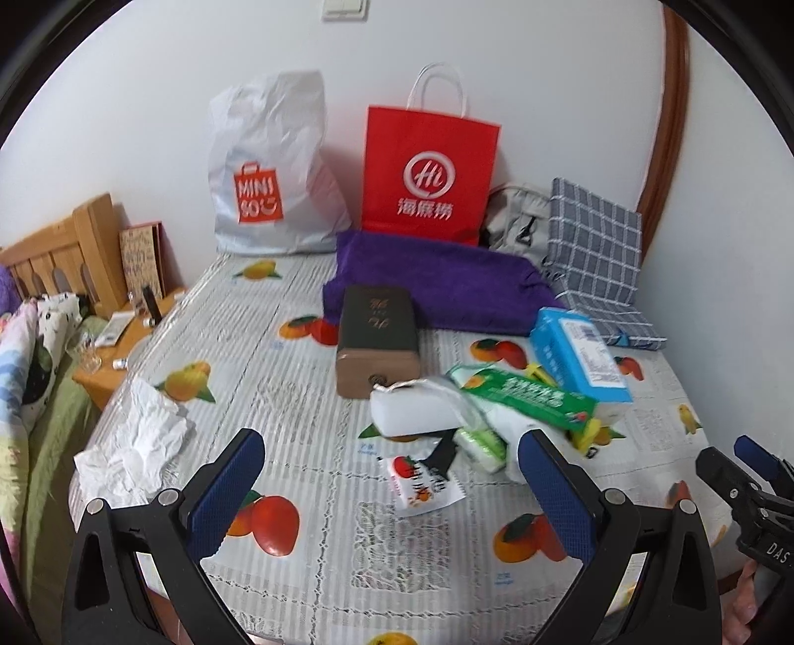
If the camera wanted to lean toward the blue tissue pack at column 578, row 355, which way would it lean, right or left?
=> Right
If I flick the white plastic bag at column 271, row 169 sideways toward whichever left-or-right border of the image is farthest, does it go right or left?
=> Right
